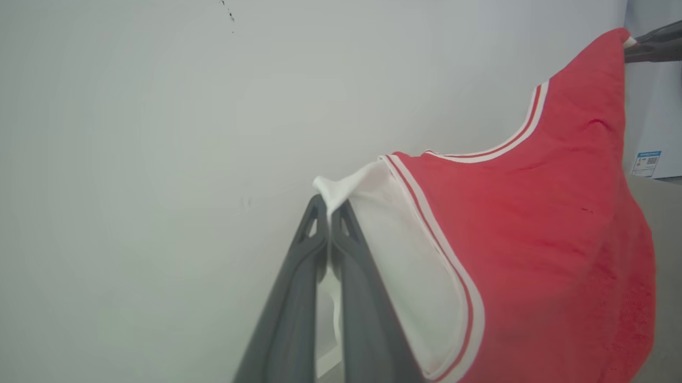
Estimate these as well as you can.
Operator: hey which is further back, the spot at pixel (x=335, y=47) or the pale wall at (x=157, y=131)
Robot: The spot at pixel (x=335, y=47)
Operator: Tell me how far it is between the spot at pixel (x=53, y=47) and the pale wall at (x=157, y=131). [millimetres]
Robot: 134 mm
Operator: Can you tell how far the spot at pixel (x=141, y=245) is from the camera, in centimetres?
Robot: 37.0 cm
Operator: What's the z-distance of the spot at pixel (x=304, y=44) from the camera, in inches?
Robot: 14.9 in
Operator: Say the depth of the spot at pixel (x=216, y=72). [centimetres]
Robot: 34.3 cm
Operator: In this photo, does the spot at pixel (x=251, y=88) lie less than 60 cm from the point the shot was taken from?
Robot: Yes
